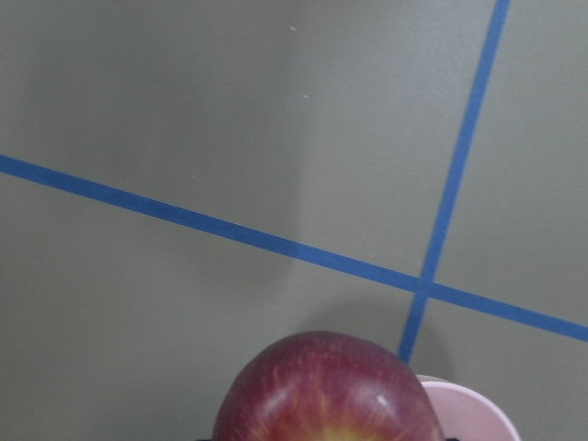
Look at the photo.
- the spot at pixel (x=437, y=96) depth estimate (inches): 11.1
- Distance (the spot at pixel (x=427, y=148), the spot at pixel (x=335, y=168)) (inches): 2.5
- the spot at pixel (x=197, y=314) depth (from camera) (inches): 10.5
- lens-to-spot at pixel (x=427, y=148) distance (inches): 11.1
- the spot at pixel (x=335, y=168) depth (inches): 10.8
- depth at the spot at pixel (x=73, y=421) (inches): 10.3
- depth at the spot at pixel (x=122, y=358) (inches): 10.4
